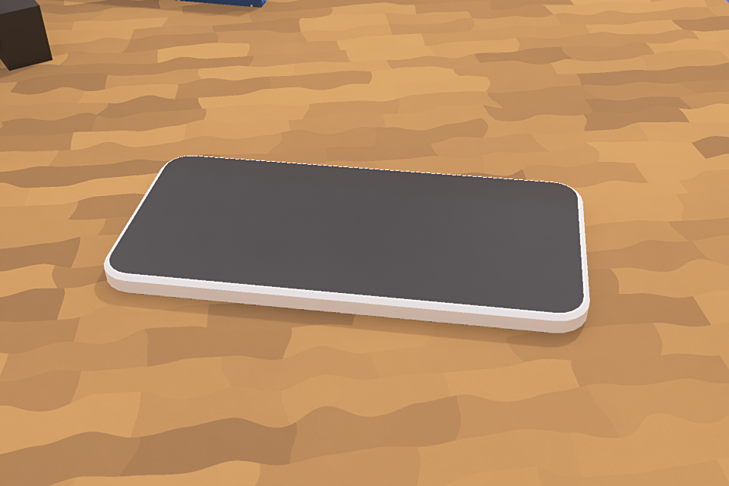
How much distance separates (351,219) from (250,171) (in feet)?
0.17

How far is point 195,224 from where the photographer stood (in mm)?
314

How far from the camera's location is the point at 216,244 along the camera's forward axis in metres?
0.30

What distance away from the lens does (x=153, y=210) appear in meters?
0.32

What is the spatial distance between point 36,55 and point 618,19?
0.30m

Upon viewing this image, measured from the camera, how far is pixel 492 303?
27.8 centimetres

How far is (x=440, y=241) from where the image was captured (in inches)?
11.98

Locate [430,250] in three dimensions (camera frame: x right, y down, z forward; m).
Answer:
(0.022, 0.003, 0.300)

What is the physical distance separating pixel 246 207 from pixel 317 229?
30mm

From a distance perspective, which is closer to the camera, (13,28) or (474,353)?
(474,353)

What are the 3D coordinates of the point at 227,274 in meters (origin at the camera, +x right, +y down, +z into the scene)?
(-0.045, 0.010, 0.291)

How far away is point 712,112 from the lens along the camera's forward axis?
39.0 cm

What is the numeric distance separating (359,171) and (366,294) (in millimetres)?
72

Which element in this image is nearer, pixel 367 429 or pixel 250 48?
pixel 367 429

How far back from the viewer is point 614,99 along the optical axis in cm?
40.0

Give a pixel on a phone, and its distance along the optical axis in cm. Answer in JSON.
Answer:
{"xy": [359, 243], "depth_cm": 30.4}

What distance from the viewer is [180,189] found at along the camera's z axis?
33.1 cm

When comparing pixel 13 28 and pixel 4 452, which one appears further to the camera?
pixel 13 28
